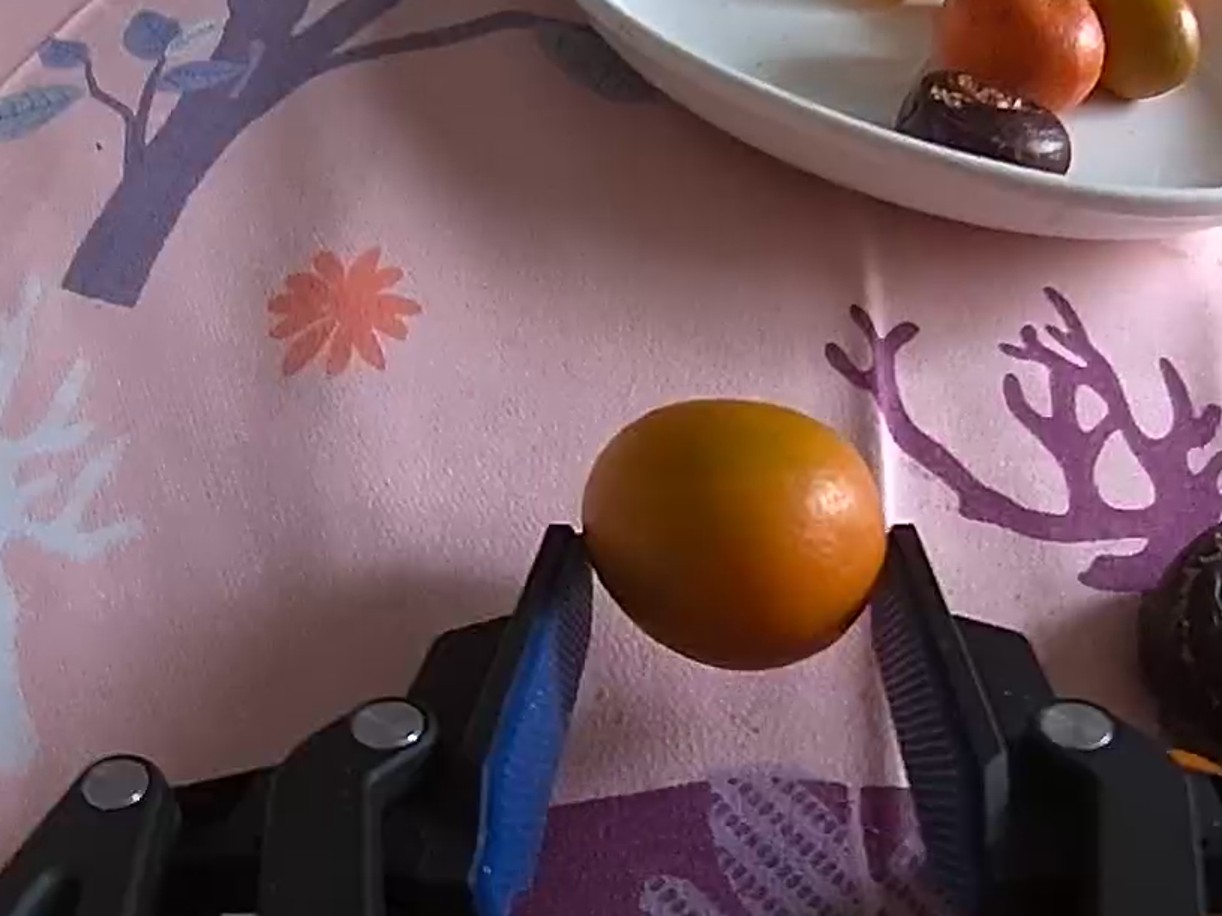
Quick one: depth of the small orange at (x=727, y=519)? Answer in a sentence.
I'd say 10.2 cm.

width check, the small orange at (x=727, y=519) vs 7.9 cm: is it wider
no

